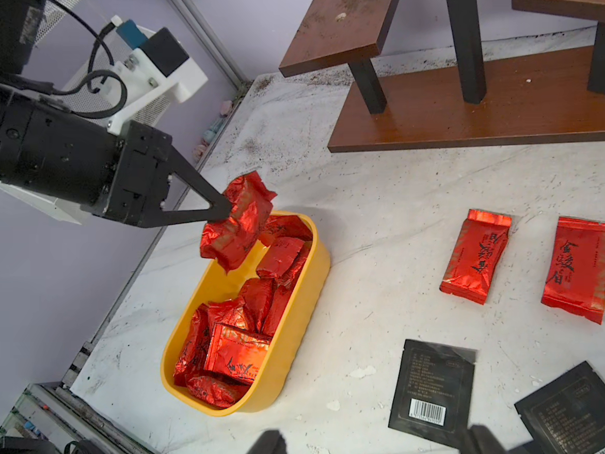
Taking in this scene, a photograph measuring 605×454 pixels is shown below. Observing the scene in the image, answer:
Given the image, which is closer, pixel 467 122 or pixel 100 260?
pixel 467 122

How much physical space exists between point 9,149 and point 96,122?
66mm

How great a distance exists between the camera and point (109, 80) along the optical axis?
0.303m

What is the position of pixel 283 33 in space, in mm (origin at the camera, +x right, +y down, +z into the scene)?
(-30, -375, 774)

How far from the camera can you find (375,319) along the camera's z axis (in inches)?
16.21

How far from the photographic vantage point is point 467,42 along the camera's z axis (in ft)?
1.357

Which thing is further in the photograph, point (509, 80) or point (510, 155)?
point (509, 80)

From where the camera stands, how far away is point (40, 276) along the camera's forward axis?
2.295 feet

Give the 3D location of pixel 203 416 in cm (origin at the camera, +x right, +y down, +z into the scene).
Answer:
(-12.5, 23.3, 48.0)

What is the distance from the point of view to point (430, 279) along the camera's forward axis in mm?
399

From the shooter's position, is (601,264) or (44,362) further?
(44,362)

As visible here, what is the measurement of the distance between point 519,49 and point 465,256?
1.152 ft

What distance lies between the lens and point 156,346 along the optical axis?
59.2 centimetres

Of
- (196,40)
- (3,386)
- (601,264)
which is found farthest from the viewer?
(196,40)

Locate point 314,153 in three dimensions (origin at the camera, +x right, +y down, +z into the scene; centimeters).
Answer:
(2.8, -12.1, 63.7)

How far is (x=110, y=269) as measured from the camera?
77.2cm

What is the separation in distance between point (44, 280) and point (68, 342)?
0.392ft

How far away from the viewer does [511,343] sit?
0.316 metres

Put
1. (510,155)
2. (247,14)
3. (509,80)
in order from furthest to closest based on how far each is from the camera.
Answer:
(247,14), (509,80), (510,155)

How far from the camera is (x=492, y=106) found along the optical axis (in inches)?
18.13

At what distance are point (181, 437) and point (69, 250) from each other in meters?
0.414

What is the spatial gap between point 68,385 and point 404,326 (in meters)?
0.617

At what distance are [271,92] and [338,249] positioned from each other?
46.1cm
